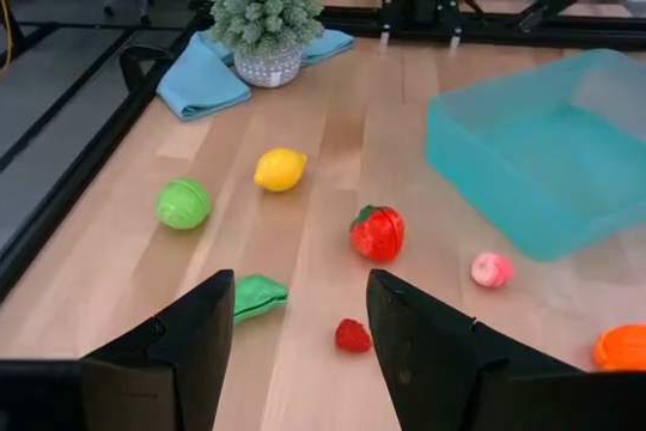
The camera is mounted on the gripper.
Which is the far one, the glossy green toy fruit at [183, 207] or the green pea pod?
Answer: The glossy green toy fruit
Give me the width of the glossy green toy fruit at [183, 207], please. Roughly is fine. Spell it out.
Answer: Five centimetres
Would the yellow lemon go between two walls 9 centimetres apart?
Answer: Yes
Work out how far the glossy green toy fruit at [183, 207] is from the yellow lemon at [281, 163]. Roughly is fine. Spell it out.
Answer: Ten centimetres
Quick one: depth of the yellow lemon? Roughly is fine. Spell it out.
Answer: Thirty-eight centimetres
